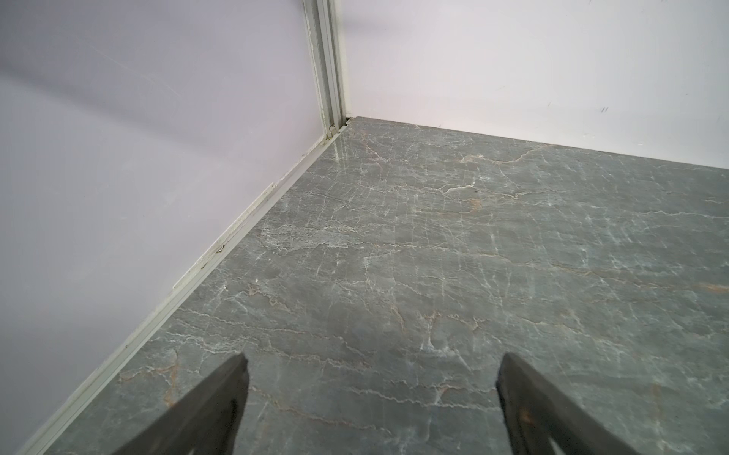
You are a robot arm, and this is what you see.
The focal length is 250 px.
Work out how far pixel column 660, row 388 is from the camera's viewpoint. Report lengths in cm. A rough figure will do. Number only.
16
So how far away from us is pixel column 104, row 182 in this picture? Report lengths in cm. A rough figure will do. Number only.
20
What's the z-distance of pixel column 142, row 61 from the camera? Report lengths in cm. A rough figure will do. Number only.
21
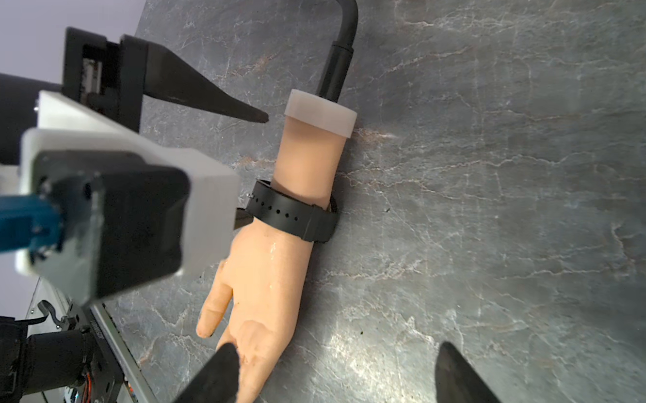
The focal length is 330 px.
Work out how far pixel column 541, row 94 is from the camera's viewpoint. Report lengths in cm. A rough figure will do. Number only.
17
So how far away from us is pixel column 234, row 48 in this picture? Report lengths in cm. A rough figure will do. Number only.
36
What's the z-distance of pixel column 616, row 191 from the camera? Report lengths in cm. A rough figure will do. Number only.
15
